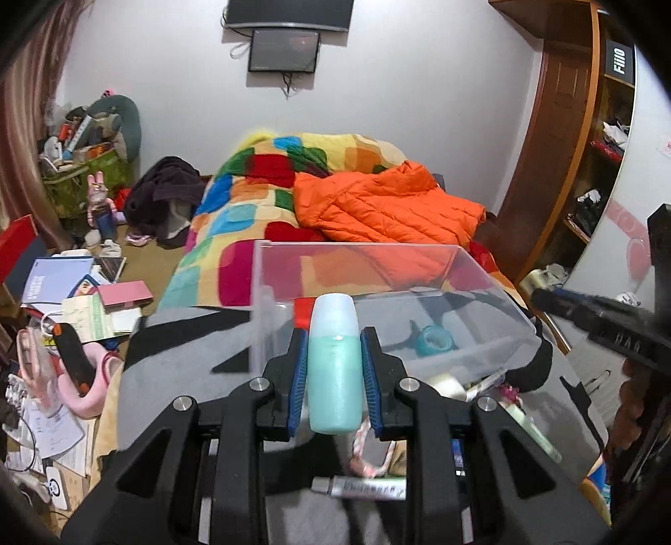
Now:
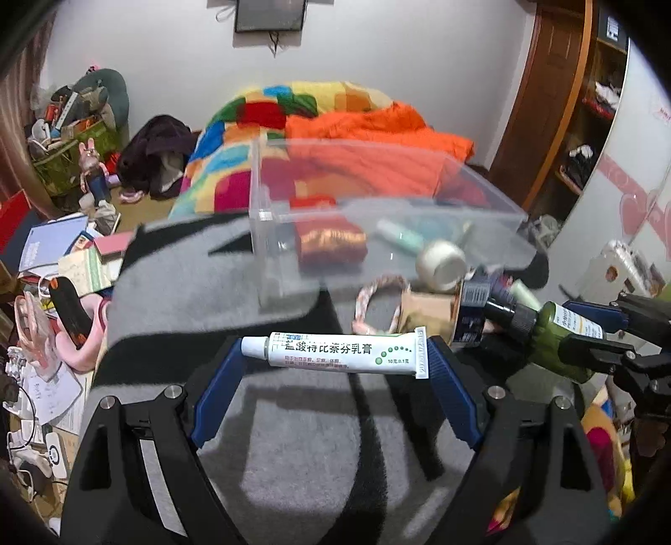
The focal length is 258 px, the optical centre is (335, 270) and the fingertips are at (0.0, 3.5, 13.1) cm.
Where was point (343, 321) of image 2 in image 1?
[340, 449]
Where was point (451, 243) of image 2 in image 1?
[455, 367]
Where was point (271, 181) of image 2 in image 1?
[275, 273]
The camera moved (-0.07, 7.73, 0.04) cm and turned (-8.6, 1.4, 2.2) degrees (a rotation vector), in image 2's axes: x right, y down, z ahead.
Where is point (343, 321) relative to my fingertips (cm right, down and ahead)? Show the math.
Match in image 1: (340, 449)
Lens distortion: too large to triangulate
Estimated depth ≈ 18.5 cm
Right of the camera = (x - centre x) * depth / focal length = (343 - 335) * 18.5 / 258 = 0.6 cm
Down from the camera = (y - centre y) * depth / focal length = (321 - 270) * 18.5 / 258 = 3.7 cm
Offset = (right, down, depth) - fingertips = (0.6, 3.7, 18.5) - (0.0, 3.5, 13.1) = (0.6, 0.2, 5.4) cm
Between the fingers? no
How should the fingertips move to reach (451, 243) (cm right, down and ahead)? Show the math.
Match in image 1: (455, 367)
Lens distortion: too large to triangulate
Estimated depth ≈ 20.4 cm
Right of the camera ≈ 9.9 cm
Down from the camera ≈ -2.3 cm
Offset = (right, down, depth) - fingertips = (9.9, -2.3, 20.4) - (0.0, 3.5, 13.1) = (9.9, -5.8, 7.3) cm
Between the fingers? no
